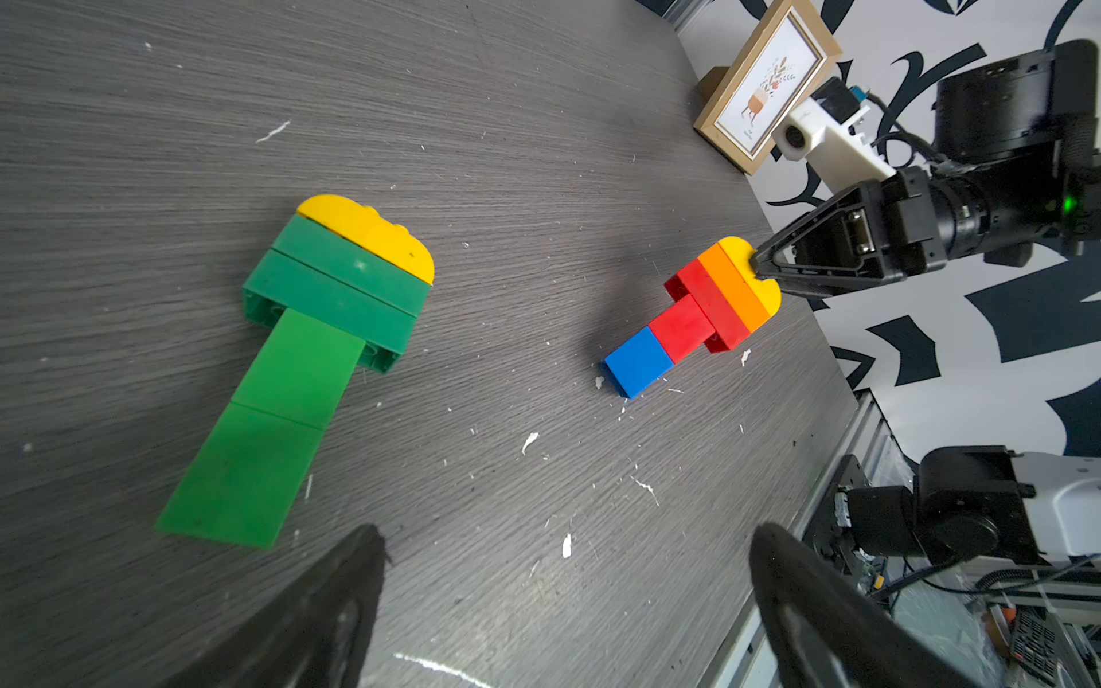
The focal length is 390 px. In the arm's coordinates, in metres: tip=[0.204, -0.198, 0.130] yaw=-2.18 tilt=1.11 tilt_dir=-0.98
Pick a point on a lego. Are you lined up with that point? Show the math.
Lego: at (350, 218)
Where the gripper would land, going straight down: (412, 555)
Error right in the picture: about -0.065 m
Error up in the picture: about 0.128 m
Picture right, in the arm's axes = (cos(yaw), sin(yaw)) = (cos(-2.18), sin(-2.18)) = (-0.572, -0.820)
Picture up, in the arm's axes = (-sin(yaw), cos(yaw)) = (0.820, -0.572)
Move = error right * picture right + error up * picture up = -0.065 * (-0.572, -0.820) + 0.128 * (0.820, -0.572) = (0.142, -0.020) m
Goal = tip + move = (0.204, -0.198) + (0.142, -0.020) = (0.346, -0.218) m
Length of the move = sqrt(0.142^2 + (-0.020)^2) = 0.143 m
Lined up (within 0.02 m)? 0.143 >= 0.02, so no
